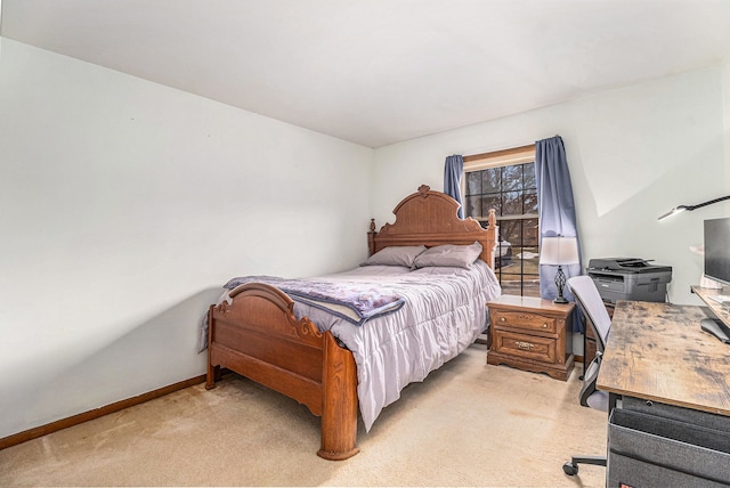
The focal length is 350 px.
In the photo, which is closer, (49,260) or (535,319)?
(49,260)

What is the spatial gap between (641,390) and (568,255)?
2.19m

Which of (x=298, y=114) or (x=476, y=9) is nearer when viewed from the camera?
(x=476, y=9)

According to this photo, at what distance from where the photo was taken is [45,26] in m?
2.09

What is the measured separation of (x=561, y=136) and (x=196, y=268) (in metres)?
3.61

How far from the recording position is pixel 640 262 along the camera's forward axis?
2.81 meters

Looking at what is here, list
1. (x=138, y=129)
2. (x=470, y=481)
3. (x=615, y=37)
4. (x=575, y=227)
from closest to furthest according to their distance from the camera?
(x=470, y=481), (x=615, y=37), (x=138, y=129), (x=575, y=227)

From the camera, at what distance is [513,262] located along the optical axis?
3945 mm

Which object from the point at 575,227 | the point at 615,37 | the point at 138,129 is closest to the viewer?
the point at 615,37

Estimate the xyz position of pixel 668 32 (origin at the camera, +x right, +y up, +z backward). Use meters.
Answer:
(1.95, 1.36, -2.25)

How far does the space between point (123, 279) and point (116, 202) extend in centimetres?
58

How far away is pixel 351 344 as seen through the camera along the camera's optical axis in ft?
6.48

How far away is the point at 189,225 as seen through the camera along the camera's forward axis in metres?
3.01

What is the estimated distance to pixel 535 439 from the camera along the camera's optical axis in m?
2.08

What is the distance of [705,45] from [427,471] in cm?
330

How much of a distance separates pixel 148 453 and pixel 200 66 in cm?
258

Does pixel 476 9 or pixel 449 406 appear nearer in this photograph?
pixel 476 9

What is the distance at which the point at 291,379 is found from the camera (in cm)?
221

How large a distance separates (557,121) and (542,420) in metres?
2.71

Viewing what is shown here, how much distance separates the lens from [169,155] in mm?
2891

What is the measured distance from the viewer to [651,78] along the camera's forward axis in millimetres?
2900

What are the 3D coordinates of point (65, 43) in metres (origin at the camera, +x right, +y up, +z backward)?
(-1.94, 1.30, -2.27)

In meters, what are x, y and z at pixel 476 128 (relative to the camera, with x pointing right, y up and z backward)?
(1.25, 1.31, -3.95)
